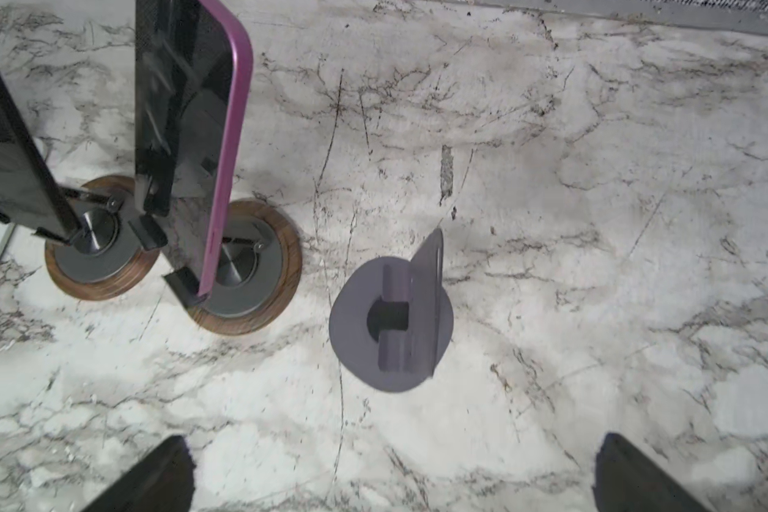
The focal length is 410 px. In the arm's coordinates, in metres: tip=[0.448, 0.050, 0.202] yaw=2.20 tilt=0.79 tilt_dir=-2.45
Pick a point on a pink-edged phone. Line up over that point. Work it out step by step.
Pink-edged phone: at (189, 117)
Going straight down, the gripper lands at: (406, 405)
Error right in the image: about -0.083 m
Error up in the image: about 0.114 m
Image right, in the arm's axes = (cos(yaw), sin(yaw)) = (cos(2.20), sin(2.20)) = (-0.589, 0.808)
Image up, in the arm's axes = (-sin(yaw), cos(yaw)) = (-0.808, -0.589)
Move = error right * image right + error up * image up = -0.083 * (-0.589, 0.808) + 0.114 * (-0.808, -0.589) = (-0.043, -0.134) m
Goal = tip + move = (0.448, 0.050) + (-0.043, -0.134) = (0.405, -0.084) m
Distance to move = sqrt((-0.043)^2 + (-0.134)^2) = 0.141 m
Lined up already (within 0.02 m)? 0.141 >= 0.02, so no
